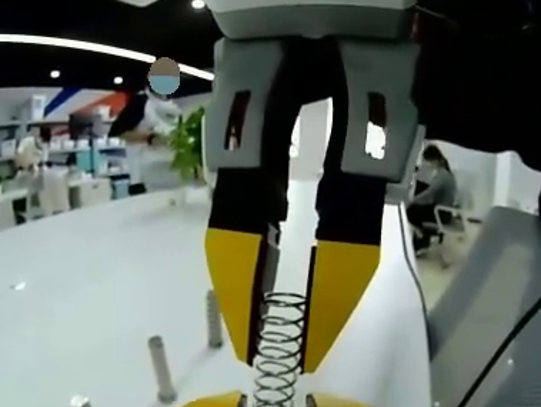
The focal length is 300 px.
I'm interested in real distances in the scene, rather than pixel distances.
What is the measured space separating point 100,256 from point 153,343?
42.8cm

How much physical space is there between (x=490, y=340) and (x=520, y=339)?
5.7 cm

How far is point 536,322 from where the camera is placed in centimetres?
13.0

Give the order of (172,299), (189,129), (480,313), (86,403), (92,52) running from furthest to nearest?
(92,52) → (189,129) → (172,299) → (480,313) → (86,403)

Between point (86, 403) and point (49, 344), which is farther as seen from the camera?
point (49, 344)

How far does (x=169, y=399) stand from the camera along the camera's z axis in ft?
0.618

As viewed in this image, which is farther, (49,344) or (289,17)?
(49,344)

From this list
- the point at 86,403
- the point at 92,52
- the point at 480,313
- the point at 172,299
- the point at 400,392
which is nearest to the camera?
the point at 86,403

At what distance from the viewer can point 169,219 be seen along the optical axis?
2.796 ft

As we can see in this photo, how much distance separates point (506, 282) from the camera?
0.689 feet

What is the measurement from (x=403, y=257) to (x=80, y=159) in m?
4.145

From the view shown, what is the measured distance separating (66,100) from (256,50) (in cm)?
499.5

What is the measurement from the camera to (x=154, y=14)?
10.443 ft

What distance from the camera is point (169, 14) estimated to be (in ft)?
10.691

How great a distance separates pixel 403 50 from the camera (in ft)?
0.337

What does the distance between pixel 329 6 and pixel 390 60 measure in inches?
1.25

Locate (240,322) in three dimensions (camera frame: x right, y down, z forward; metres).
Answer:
(-0.011, 0.040, 0.097)

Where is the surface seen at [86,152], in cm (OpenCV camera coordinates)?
(-249.3, -79.0, 354.8)

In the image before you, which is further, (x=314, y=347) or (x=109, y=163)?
(x=109, y=163)

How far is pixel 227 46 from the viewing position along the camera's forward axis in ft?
0.397

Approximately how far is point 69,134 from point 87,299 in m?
4.210

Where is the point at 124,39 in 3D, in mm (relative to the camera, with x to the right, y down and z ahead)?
(-2079, -2447, 3543)

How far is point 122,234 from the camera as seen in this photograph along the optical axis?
686 mm
